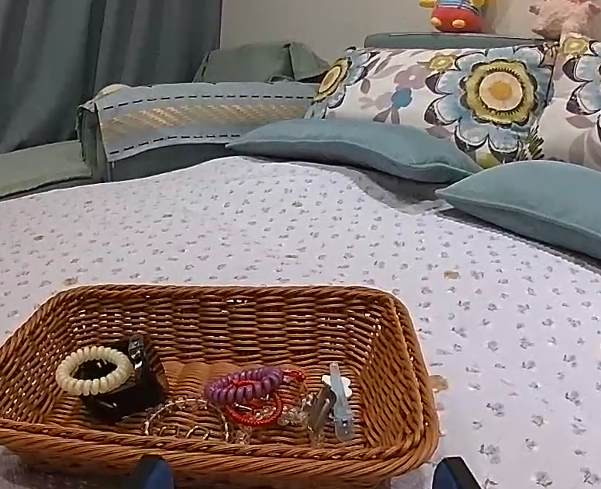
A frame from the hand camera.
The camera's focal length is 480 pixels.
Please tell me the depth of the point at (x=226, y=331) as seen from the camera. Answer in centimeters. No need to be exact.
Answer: 37 cm.
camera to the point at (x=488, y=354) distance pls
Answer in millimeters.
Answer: 431 mm.
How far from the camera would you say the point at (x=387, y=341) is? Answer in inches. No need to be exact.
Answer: 13 in.
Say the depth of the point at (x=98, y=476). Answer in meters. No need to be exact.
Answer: 0.25 m.
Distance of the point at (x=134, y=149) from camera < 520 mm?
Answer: No.
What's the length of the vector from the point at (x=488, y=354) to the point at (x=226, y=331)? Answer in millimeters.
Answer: 253 mm.
